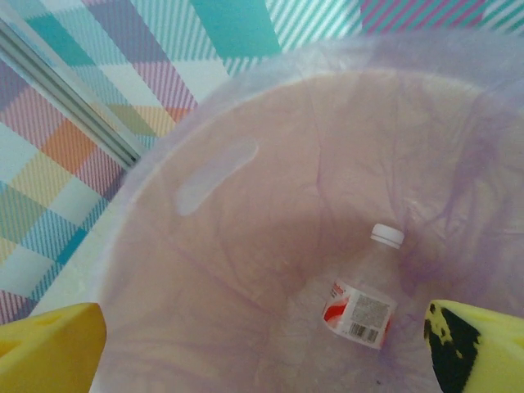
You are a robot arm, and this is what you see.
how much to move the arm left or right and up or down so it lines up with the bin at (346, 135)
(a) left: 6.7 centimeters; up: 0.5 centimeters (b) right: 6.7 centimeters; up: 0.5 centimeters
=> b
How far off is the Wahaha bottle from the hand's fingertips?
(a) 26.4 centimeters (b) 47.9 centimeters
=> a
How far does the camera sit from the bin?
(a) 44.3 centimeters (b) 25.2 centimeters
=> b
